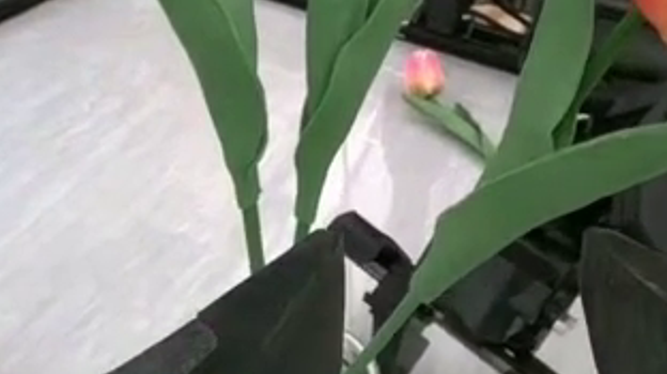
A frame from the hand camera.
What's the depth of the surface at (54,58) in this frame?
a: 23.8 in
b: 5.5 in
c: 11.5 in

a: 23.8 in

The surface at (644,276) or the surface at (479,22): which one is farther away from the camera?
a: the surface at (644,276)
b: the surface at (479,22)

b: the surface at (479,22)

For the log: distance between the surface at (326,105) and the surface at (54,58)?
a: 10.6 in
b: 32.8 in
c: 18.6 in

c: 18.6 in

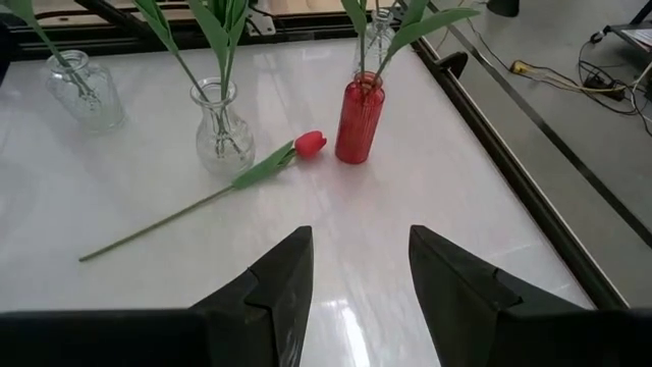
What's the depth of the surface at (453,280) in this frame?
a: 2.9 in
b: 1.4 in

a: 2.9 in

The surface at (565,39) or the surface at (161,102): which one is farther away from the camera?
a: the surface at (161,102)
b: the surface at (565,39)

b: the surface at (565,39)

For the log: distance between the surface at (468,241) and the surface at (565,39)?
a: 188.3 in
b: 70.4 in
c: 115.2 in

c: 115.2 in

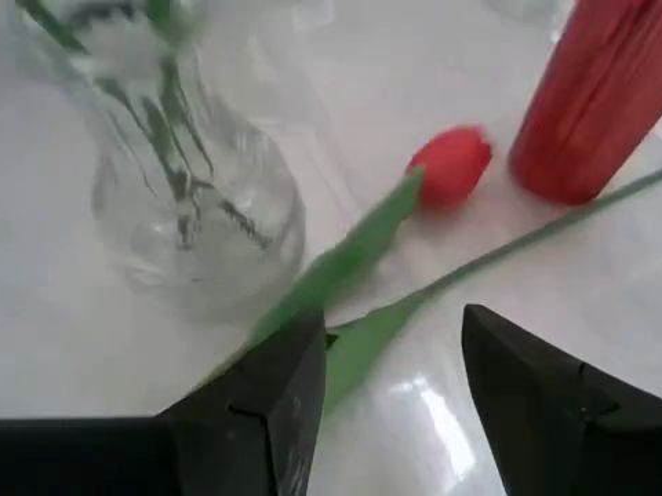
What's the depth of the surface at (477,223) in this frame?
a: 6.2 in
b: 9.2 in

b: 9.2 in

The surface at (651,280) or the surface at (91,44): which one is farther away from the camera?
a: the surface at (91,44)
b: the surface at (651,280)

b: the surface at (651,280)

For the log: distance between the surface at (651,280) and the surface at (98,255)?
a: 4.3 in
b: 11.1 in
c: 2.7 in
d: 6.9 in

b: 11.1 in

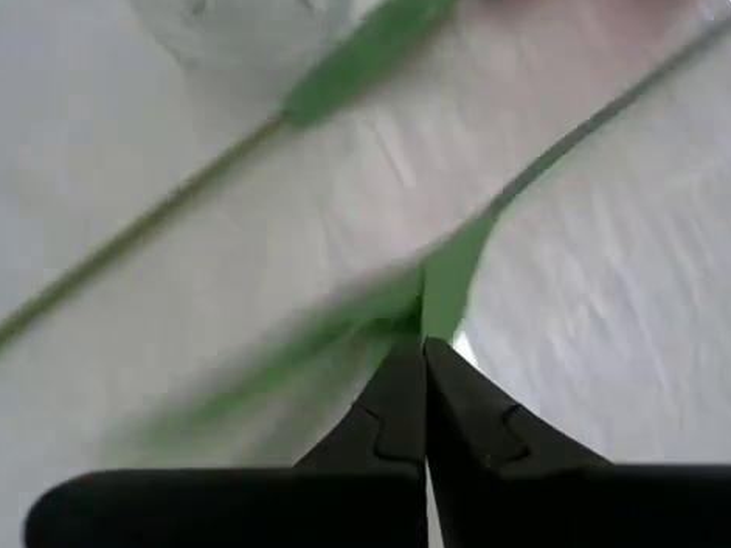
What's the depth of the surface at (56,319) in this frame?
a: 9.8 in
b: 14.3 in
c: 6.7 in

c: 6.7 in

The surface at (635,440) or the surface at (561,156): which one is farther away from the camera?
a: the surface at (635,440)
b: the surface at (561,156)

b: the surface at (561,156)

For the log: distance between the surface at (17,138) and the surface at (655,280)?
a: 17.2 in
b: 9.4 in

b: 9.4 in

